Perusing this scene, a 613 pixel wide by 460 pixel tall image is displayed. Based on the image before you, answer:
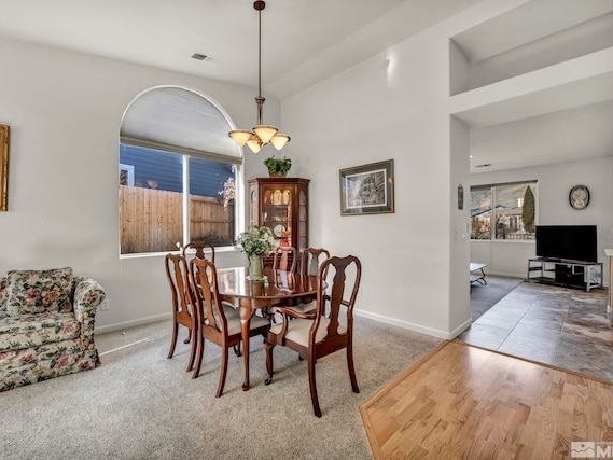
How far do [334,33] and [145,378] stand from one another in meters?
3.83

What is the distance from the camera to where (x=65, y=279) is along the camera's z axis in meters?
2.91

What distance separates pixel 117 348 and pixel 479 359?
3483mm

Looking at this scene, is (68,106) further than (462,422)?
Yes

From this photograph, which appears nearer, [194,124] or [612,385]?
[612,385]

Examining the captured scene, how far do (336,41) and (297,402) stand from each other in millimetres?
3666

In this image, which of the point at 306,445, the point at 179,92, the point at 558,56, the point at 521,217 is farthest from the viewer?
the point at 521,217

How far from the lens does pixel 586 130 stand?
5.13 metres

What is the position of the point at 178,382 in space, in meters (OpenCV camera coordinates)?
(-1.01, 1.20, 2.38)

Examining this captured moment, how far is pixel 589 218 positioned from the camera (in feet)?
22.4

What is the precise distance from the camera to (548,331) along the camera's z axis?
12.2 ft

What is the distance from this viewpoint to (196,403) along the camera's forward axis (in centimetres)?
212

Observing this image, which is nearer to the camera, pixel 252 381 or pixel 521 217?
pixel 252 381

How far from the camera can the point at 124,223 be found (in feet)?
12.3

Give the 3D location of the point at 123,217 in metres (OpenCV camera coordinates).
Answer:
(-2.28, -0.16, 3.75)

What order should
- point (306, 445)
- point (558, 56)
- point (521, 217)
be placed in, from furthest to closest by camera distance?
point (521, 217) → point (558, 56) → point (306, 445)

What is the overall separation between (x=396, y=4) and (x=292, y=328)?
3081mm

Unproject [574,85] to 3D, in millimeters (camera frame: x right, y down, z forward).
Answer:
(2244, -1212, 2715)

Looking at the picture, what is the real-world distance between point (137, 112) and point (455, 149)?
149 inches

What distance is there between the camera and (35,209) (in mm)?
3086

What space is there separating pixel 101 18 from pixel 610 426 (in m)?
5.08

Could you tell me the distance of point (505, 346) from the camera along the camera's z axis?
3237 millimetres

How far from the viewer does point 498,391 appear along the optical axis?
238 centimetres
